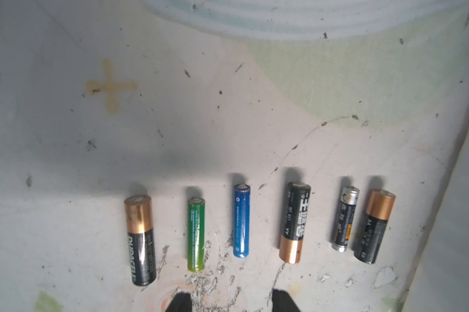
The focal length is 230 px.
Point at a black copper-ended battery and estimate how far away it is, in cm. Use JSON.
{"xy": [293, 231], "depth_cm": 14.2}
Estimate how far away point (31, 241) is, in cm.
12.8
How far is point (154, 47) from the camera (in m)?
0.115
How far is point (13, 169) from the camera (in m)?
0.117
